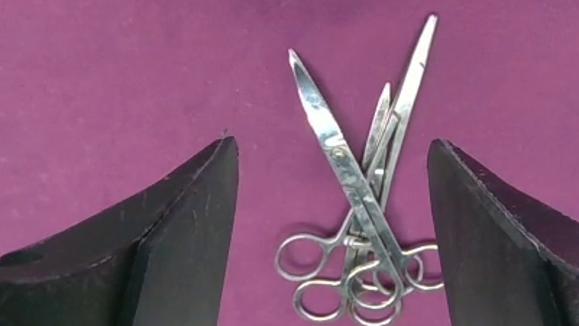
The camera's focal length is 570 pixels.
the scissors at (365, 235) left/right of gripper:
Right.
forward TCP travel left to the scissors at (365, 235):
3.4 centimetres.
